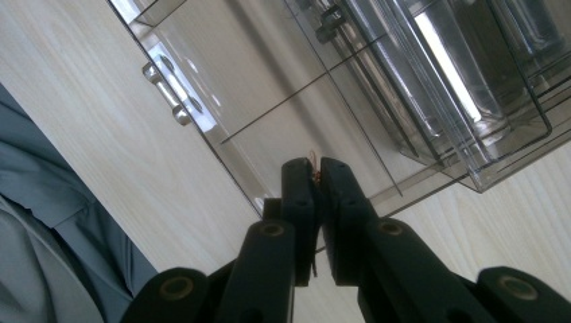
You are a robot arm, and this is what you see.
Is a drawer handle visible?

Yes.

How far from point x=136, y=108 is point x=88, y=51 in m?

0.055 m.

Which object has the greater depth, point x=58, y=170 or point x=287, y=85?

Point x=58, y=170.

